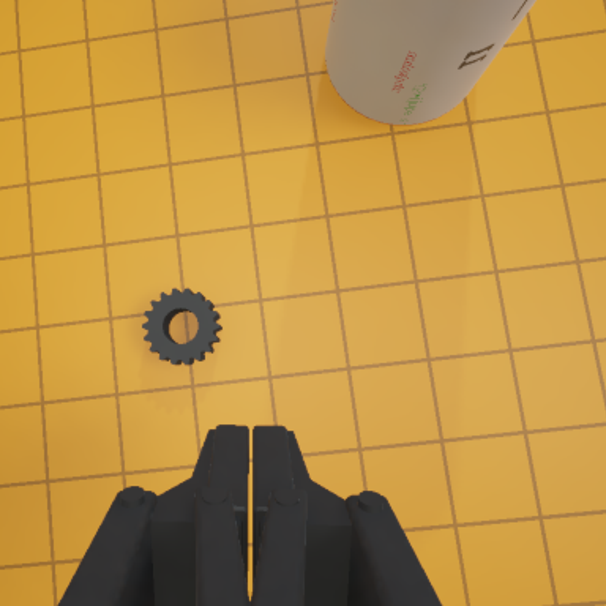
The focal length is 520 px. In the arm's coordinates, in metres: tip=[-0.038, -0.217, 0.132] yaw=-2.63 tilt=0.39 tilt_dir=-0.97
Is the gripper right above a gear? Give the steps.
Gear: pixel (164, 319)
Spot straight below the gripper: (258, 425)
Offset right in the image ~ -0.038 m
Offset up in the image ~ 0.043 m
Image right, in the arm's axes = (cos(yaw), sin(yaw)) = (cos(-2.63), sin(-2.63)) = (-0.872, -0.490)
Image up, in the arm's axes = (-sin(yaw), cos(yaw)) = (0.490, -0.872)
Move = offset right * image right + offset up * image up = -0.038 * (-0.872, -0.490) + 0.043 * (0.490, -0.872) = (0.054, -0.019) m
Goal = tip + move = (-0.038, -0.217) + (0.054, -0.019) = (0.016, -0.236) m
Distance to move = sqrt(0.054**2 + (-0.019)**2) = 0.057 m
Lined up (within 0.02 m)? 0.057 >= 0.02, so no
